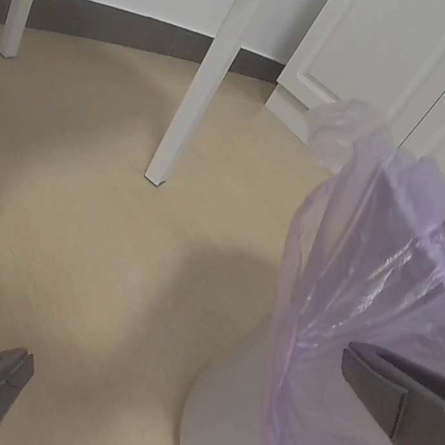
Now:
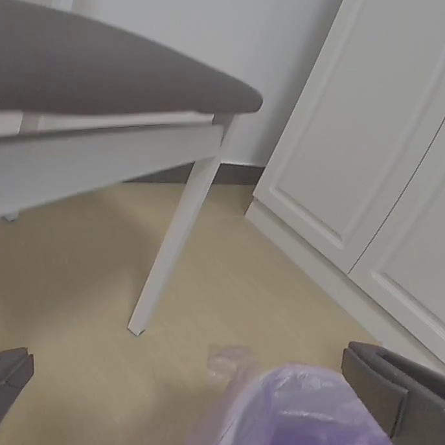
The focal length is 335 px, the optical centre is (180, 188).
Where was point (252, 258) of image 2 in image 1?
[275, 142]
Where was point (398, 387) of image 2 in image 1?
on the gripper
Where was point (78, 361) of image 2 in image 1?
[83, 203]
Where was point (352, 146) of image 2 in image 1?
[395, 33]
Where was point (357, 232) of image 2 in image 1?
[393, 125]
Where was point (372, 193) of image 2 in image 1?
[413, 83]
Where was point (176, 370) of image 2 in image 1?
[203, 230]
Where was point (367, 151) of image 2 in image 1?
[412, 39]
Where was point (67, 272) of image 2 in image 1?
[72, 113]
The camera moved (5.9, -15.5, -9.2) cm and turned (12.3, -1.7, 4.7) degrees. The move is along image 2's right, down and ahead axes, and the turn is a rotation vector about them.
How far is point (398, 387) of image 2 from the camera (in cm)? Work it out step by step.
In image 1: it moves with the camera, so can't triangulate
Estimated depth: about 6.0 cm
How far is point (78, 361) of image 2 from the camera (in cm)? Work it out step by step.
In image 1: (83, 203)
Lens distortion: too large to triangulate
Estimated depth: about 46.3 cm
